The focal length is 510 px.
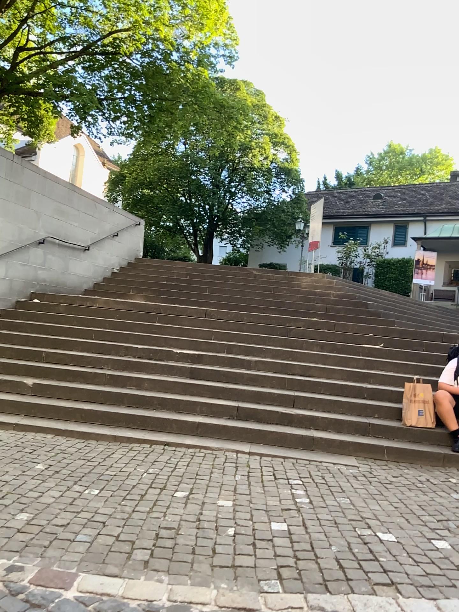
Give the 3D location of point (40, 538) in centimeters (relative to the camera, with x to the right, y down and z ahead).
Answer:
(-104, 132, 281)

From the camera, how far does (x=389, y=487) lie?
4.05m

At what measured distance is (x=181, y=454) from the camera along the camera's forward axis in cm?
457

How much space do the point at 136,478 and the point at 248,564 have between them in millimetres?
1401

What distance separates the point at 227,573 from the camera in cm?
260

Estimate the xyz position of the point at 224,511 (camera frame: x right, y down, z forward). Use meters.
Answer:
(-0.03, 1.40, 3.34)

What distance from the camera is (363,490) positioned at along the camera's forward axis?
3.94 meters

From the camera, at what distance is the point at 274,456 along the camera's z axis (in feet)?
15.3

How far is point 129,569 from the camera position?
256 cm

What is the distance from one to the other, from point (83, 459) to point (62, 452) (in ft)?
0.85

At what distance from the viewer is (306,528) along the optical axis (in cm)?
318

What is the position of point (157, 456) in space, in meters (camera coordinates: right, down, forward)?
(-0.62, 1.38, 4.45)

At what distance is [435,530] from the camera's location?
10.8ft

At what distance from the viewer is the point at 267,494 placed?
12.1ft
